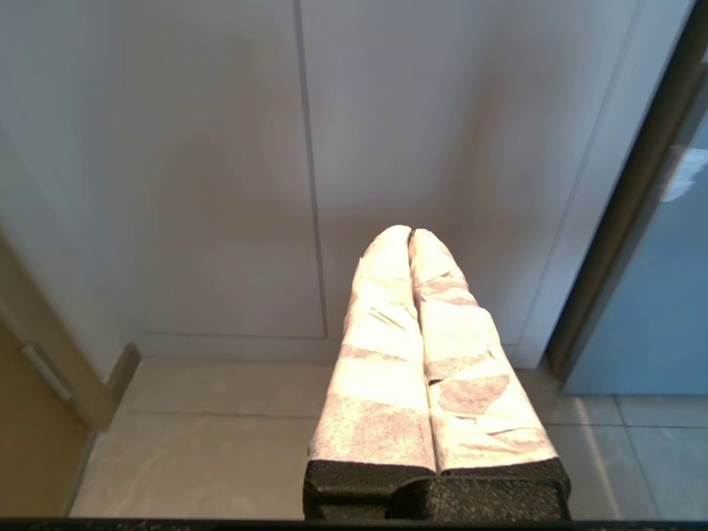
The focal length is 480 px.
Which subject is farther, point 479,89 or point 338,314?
point 338,314

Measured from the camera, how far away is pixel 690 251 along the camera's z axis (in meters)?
0.828

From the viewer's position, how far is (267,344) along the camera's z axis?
119.7 cm

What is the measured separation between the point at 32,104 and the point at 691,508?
143.9cm

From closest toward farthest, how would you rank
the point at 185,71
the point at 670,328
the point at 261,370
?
the point at 185,71 < the point at 670,328 < the point at 261,370

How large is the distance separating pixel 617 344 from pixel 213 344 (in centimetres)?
92.7

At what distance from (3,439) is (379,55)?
2.846 ft

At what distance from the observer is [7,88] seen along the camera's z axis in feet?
2.421

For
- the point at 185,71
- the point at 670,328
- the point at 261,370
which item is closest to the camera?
the point at 185,71

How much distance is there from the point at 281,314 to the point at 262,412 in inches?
9.69

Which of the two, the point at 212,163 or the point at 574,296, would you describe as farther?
the point at 574,296

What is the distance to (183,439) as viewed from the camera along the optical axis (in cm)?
110.9

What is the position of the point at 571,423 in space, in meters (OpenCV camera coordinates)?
(0.511, 0.372, 1.130)

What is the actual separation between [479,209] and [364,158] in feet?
0.768

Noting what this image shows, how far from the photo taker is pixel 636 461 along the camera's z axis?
1.067m

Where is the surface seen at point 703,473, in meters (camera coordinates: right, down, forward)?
(0.768, 0.457, 1.044)

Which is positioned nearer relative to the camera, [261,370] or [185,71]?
[185,71]

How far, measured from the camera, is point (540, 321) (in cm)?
110.4

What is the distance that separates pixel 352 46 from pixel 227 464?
88.5 cm

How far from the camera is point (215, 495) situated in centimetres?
102.5

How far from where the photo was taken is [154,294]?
42.06 inches

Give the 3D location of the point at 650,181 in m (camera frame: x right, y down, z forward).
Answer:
(0.487, -0.140, 0.792)

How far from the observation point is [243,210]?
898 millimetres
